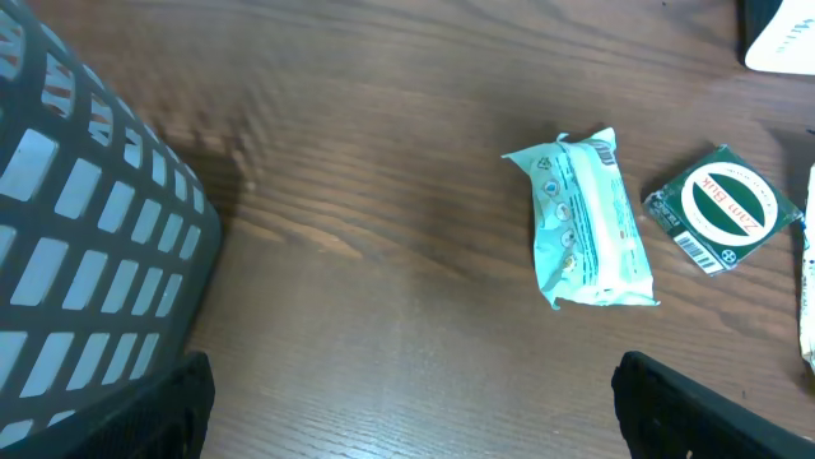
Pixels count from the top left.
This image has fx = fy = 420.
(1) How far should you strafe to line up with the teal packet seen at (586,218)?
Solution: right 109 millimetres
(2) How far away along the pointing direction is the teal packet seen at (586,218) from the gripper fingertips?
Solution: 163 millimetres
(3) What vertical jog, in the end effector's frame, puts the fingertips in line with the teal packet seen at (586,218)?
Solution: down 34 millimetres
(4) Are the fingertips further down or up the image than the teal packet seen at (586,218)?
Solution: down
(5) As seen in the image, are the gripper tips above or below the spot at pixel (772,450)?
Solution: above
